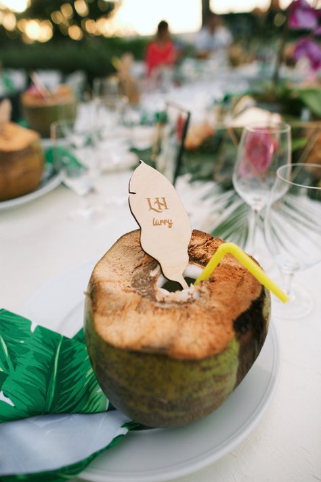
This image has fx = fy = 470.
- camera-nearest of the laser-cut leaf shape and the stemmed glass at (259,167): laser-cut leaf shape
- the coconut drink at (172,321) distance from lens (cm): 34
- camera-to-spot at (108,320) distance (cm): 35
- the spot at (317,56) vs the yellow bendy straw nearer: yellow bendy straw
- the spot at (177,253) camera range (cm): 40
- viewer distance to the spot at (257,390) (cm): 39
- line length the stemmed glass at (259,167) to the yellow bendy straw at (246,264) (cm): 31
